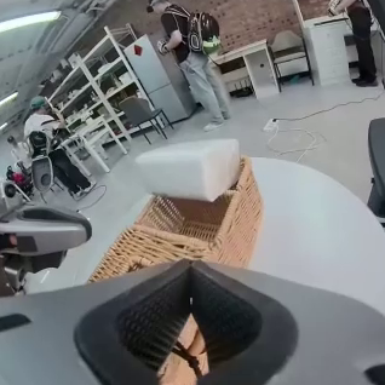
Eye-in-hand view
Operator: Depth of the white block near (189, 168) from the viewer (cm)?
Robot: The camera is 18.1 centimeters from the white block near (189, 168).
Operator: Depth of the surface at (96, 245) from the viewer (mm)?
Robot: Somewhere near 1590 millimeters.
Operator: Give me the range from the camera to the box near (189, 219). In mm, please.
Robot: About 305 millimeters.
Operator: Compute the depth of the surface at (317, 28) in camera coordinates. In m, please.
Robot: Roughly 1.325 meters from the viewpoint.
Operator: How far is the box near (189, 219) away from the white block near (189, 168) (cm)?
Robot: Estimated: 14.2 centimeters.
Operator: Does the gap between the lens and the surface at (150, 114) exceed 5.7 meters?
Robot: Nope.
